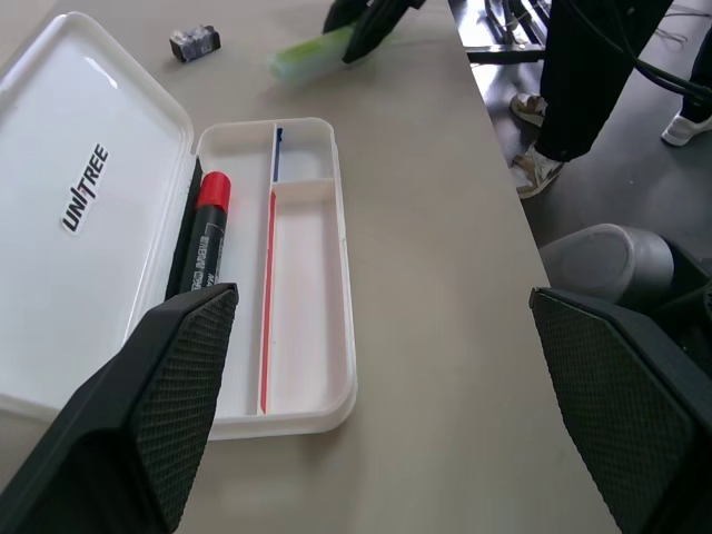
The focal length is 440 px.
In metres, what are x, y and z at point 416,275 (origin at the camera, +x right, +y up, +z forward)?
(0.031, -0.003, 0.221)

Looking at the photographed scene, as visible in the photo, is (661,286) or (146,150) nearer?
(146,150)

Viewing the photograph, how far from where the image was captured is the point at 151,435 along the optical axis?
0.06 m

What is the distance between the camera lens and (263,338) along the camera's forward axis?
0.627 feet

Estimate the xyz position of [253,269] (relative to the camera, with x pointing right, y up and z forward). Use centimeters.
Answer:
(-5.3, -0.1, 22.8)

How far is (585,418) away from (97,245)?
182mm

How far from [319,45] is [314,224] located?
0.17m

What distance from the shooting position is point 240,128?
28.2cm

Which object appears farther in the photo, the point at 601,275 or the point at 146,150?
the point at 601,275

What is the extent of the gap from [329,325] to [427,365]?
4.8cm

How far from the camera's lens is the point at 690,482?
2.28 inches

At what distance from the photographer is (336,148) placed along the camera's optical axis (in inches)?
11.01

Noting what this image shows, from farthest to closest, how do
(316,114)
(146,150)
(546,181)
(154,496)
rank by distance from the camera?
(546,181)
(316,114)
(146,150)
(154,496)

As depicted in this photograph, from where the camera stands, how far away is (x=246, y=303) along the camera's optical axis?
216 millimetres

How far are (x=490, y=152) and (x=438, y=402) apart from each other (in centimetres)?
17.3

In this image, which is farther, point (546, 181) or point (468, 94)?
point (546, 181)

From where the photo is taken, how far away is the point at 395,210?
252 mm

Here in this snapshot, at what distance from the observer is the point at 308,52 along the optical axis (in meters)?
0.33

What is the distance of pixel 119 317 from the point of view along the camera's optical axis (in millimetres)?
178

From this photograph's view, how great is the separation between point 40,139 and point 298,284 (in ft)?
0.40

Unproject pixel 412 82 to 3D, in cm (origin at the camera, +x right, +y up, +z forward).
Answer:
(4.3, 14.2, 33.4)

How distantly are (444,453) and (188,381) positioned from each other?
0.12 meters

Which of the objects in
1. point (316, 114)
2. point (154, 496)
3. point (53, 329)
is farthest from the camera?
point (316, 114)
